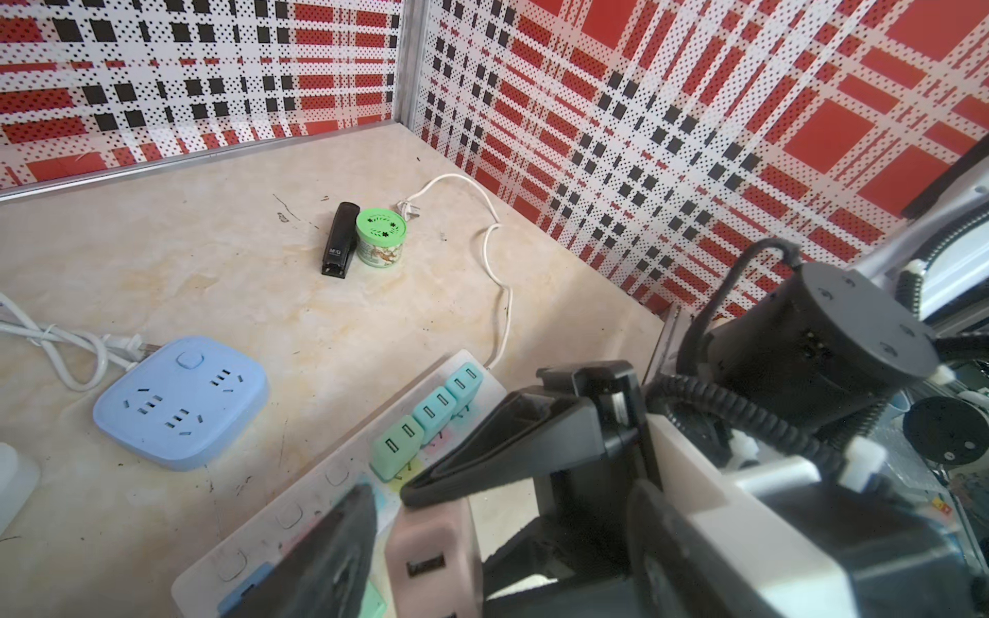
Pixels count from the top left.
**From the camera's view, which side of the gripper is the long white power strip seen at 316,487 on, right or left?**
left

**If someone blew on the long white power strip seen at 316,487 from the side facing away from the middle of the photo, which way would it drift in the image, left or right?**
right

